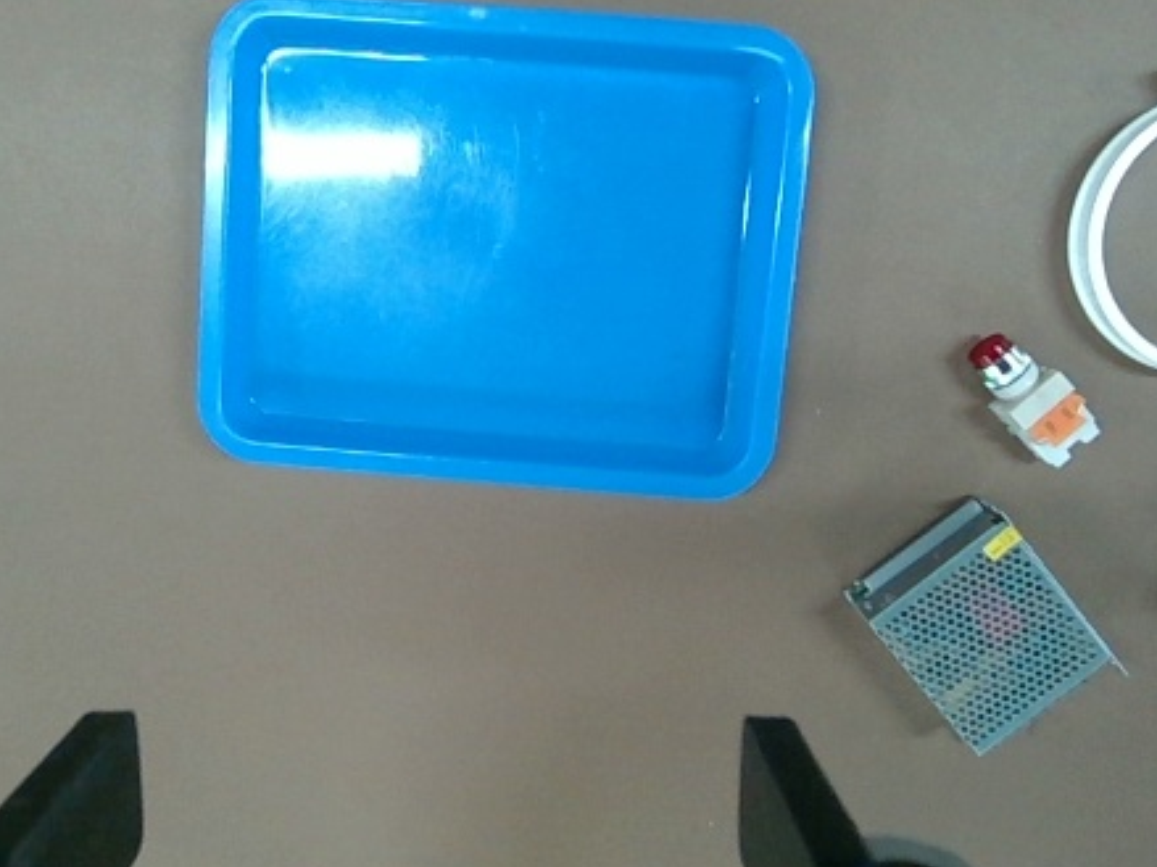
**Question:** If the arm's fingers were set just wide enough for the blue tray at pixel x=504, y=230, would they be too narrow for the perforated metal box at pixel x=965, y=607?
**Answer:** no

**Question:** If the arm's fingers were set just wide enough for the blue tray at pixel x=504, y=230, would they be too wide for the perforated metal box at pixel x=965, y=607?
**Answer:** yes

